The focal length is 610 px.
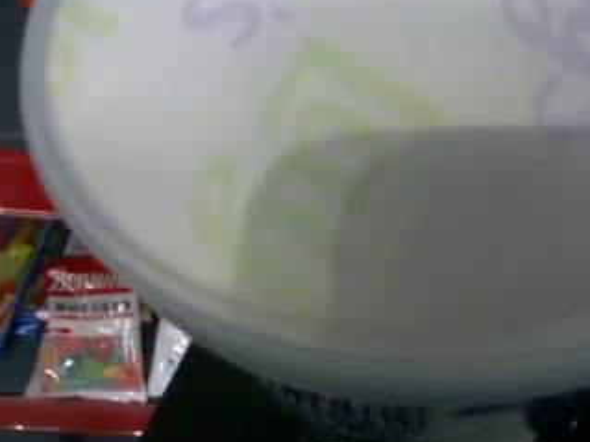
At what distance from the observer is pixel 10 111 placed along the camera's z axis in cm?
37.8

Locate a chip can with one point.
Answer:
(444,119)

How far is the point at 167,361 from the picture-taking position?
2.305ft

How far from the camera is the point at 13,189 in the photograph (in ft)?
1.204

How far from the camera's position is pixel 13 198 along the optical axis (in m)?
0.370

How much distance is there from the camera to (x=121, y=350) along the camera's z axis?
70.2 centimetres
